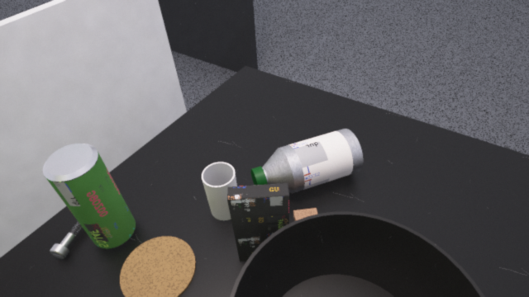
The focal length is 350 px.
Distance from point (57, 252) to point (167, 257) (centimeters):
12.8
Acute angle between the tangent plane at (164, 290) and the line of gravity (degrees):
90
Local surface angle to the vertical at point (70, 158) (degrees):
90
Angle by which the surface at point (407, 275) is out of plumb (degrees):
13
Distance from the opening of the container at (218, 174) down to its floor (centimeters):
6.2
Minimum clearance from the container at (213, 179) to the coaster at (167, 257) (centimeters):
4.9
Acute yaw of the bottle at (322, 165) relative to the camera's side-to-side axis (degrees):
20
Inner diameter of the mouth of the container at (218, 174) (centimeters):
3.7
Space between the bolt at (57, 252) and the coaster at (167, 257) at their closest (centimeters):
7.2
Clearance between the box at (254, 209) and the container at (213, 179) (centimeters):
4.6
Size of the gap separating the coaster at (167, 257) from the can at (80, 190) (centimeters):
1.7
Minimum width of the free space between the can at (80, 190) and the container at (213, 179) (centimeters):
9.6
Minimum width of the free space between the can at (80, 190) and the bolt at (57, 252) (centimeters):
1.3
